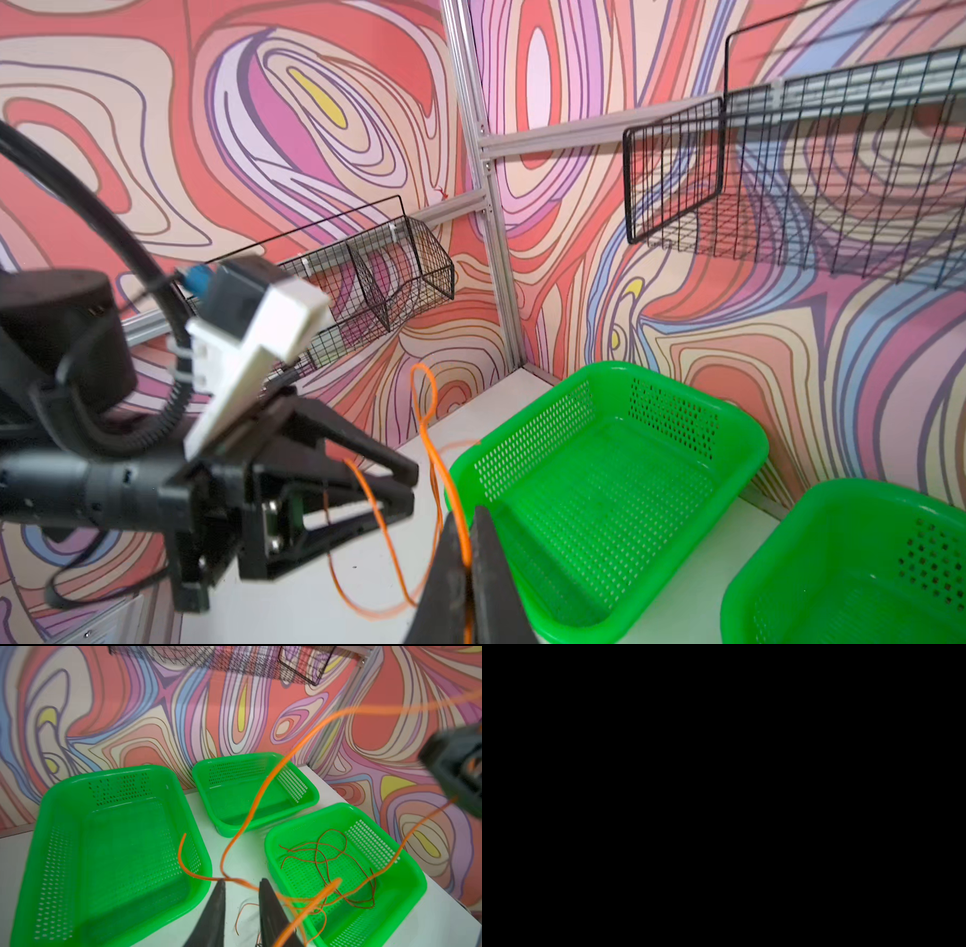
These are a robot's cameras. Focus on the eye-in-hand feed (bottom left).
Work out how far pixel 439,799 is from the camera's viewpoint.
I'd estimate 20.8 inches.
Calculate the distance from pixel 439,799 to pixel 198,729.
approx 30.5 inches
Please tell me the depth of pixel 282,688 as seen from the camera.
It's 21.5 inches away.
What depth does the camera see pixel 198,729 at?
Looks like 19.5 inches.
